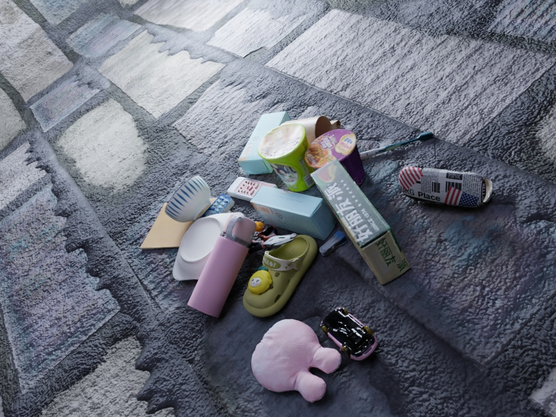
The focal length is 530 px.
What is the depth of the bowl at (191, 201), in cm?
122.7
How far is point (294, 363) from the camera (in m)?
0.829
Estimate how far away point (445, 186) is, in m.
0.910
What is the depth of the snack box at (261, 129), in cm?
131.0
